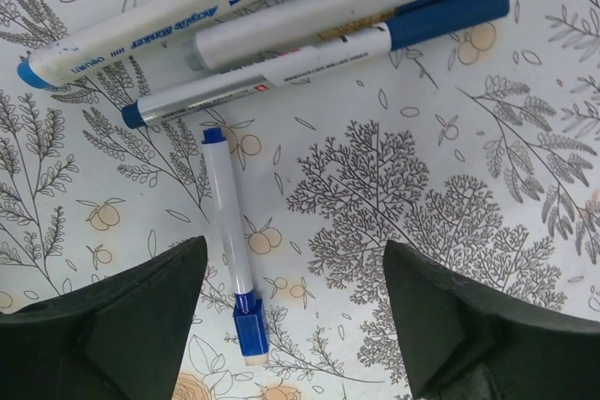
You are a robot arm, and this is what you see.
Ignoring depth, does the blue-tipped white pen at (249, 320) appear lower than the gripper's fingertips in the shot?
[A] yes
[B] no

[A]

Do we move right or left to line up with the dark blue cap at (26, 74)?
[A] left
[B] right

[A]

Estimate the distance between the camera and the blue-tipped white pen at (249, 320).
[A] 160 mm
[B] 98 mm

[A]

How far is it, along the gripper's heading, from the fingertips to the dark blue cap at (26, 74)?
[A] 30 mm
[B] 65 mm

[A]

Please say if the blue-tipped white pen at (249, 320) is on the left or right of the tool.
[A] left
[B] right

[A]

